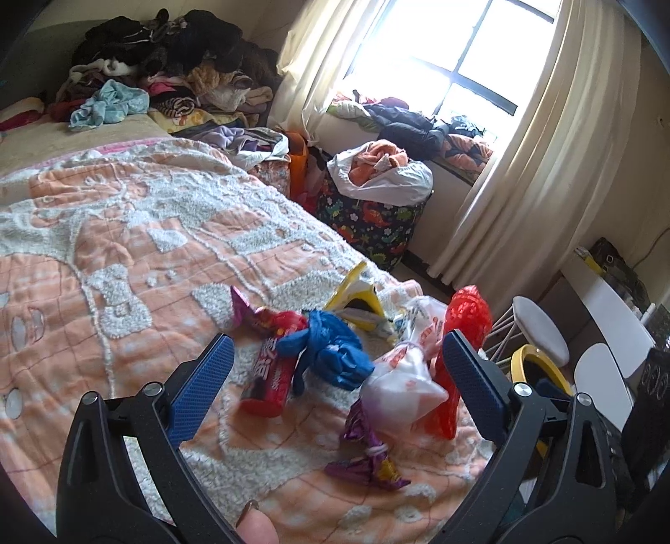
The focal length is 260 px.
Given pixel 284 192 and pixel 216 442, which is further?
pixel 284 192

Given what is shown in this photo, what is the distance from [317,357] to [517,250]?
4.596 ft

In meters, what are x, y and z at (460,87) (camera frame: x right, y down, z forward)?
(1.071, -1.523, 1.610)

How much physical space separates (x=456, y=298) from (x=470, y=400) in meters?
0.179

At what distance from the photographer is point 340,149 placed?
1597 millimetres

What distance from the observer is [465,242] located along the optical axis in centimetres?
124.6

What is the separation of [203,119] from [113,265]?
1412 millimetres

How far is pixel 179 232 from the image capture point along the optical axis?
0.289 meters

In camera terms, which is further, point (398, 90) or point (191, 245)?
point (398, 90)

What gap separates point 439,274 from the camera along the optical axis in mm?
1395

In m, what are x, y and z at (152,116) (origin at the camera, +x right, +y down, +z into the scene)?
(-0.968, -0.791, 0.937)

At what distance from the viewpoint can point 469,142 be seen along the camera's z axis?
122.2cm

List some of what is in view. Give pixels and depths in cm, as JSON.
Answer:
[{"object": "red snack tube", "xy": [271, 377], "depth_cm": 16.4}, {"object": "purple wrapper", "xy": [367, 461], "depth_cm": 15.0}, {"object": "white printed bag", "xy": [401, 377], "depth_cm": 17.7}, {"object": "white stool", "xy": [540, 325], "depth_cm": 72.3}, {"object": "yellow-rimmed bin", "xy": [532, 365], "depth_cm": 37.0}, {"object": "dinosaur-print basket", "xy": [377, 217], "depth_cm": 112.6}]

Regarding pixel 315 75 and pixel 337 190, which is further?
pixel 315 75

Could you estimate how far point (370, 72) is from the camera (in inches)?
74.76

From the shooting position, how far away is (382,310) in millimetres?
282

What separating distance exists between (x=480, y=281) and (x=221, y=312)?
1441 mm

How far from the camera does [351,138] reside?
1540 millimetres
